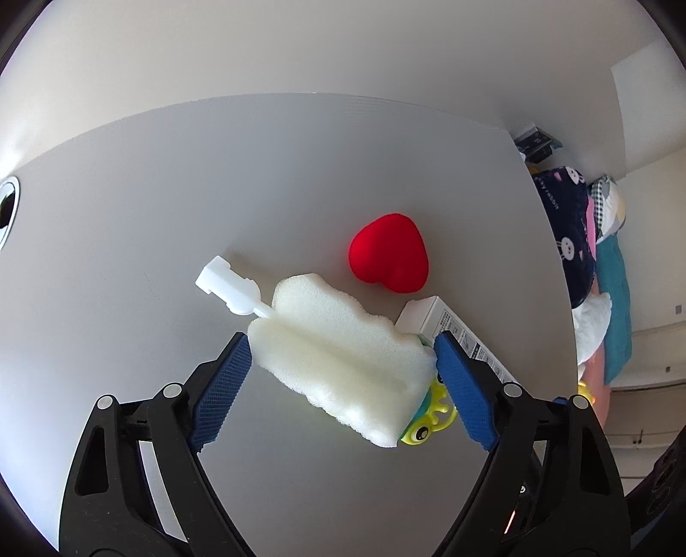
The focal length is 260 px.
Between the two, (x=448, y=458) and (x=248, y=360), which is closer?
(x=248, y=360)

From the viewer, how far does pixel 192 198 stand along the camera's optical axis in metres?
0.12

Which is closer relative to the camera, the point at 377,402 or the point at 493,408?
the point at 493,408

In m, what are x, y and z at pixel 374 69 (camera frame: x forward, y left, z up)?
(0.159, -0.023, 0.156)

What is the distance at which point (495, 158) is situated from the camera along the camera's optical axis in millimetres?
255

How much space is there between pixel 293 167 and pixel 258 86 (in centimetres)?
7.2

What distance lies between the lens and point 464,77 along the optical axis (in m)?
0.18

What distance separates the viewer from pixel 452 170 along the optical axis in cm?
21.1

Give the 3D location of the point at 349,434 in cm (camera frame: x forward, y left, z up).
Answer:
(13.2, -0.3, -9.3)

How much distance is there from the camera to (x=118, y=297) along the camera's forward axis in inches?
3.87

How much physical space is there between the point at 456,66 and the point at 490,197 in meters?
0.13

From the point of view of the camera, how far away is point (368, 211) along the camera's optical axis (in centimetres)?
16.6

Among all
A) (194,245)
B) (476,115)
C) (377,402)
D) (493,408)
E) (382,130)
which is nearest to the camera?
(493,408)

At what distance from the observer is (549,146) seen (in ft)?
1.15

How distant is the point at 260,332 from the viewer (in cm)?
10.7

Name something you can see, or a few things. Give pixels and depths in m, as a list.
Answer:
- grey table (172, 214): 0.118 m
- white plastic stub (227, 283): 0.115 m

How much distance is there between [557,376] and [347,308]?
1.069ft

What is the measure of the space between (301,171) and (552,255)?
330 millimetres
